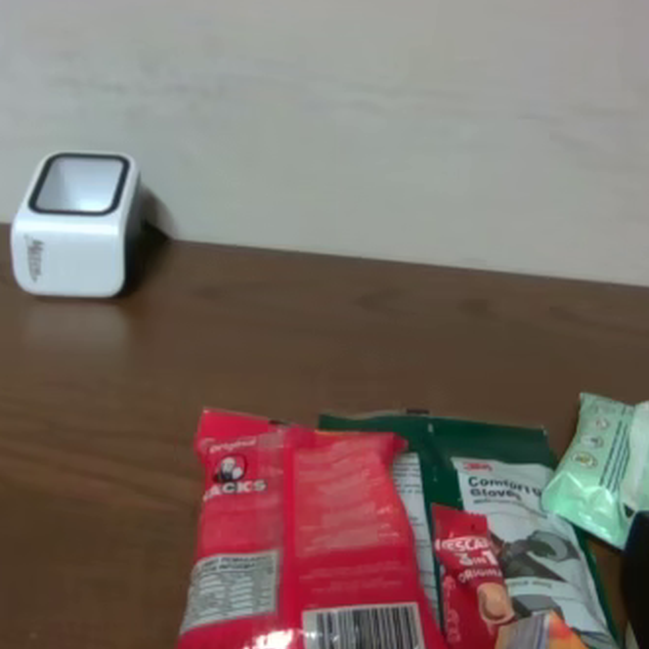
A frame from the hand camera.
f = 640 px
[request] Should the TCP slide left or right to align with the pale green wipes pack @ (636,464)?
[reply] Right
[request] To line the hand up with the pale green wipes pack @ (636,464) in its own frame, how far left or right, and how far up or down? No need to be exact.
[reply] 181 millimeters to the right, 127 millimeters down
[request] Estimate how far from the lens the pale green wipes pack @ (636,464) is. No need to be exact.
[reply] 336 millimeters
